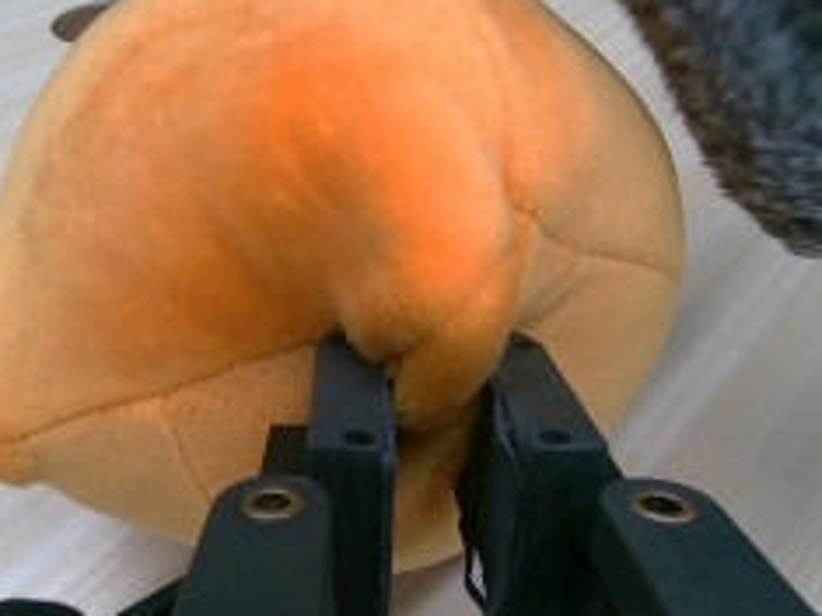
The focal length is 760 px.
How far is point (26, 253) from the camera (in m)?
0.098
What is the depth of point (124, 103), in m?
0.089
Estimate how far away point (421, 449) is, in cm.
9.6
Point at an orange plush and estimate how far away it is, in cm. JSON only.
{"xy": [337, 148], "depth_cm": 8.3}
